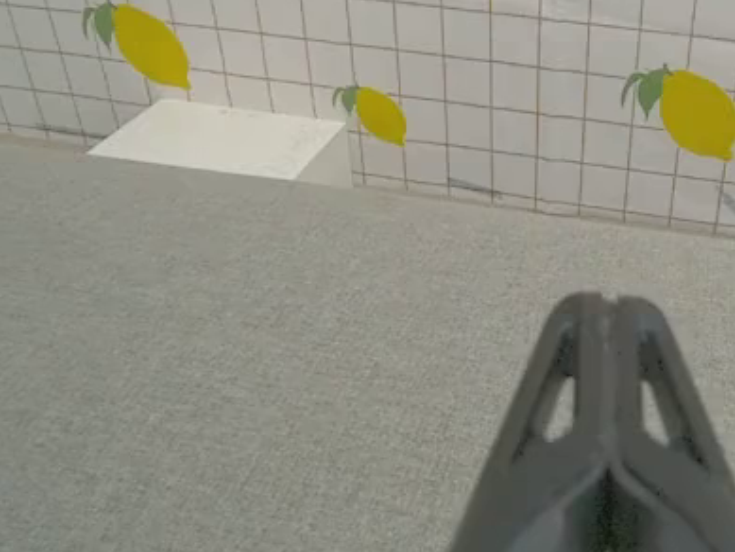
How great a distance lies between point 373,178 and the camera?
1.030 metres

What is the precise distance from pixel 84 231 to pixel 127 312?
0.074 m

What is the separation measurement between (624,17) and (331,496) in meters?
0.662

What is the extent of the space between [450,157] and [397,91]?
8.7 centimetres

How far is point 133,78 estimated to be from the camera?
1.084 meters

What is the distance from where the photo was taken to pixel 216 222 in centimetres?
44.6

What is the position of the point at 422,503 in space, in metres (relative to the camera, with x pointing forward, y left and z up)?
(0.292, -0.018, -0.069)

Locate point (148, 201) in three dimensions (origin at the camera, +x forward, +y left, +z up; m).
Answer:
(0.471, 0.099, 0.035)

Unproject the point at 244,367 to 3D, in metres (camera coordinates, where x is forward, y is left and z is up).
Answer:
(0.353, 0.041, -0.033)

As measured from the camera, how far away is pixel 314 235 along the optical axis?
0.433 m

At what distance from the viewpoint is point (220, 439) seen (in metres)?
0.323

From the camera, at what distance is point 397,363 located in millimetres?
348

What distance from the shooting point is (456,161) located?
98.8cm

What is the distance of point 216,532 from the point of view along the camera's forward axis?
29.1 cm

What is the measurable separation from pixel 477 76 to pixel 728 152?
0.260 metres

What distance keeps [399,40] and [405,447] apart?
0.686 m

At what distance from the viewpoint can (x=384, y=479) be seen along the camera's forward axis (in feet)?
0.990
